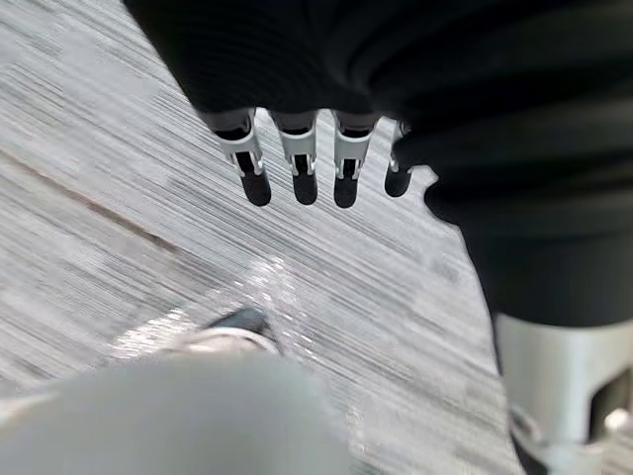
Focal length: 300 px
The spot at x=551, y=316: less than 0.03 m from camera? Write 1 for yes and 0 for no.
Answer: 0
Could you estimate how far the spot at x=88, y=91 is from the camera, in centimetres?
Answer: 45.6 cm
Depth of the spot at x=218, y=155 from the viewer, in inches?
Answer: 18.7 in
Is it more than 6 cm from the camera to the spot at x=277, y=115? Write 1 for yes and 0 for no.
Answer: 1
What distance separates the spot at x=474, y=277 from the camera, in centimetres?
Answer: 51.8 cm
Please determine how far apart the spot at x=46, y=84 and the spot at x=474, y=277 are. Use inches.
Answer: 29.7 in
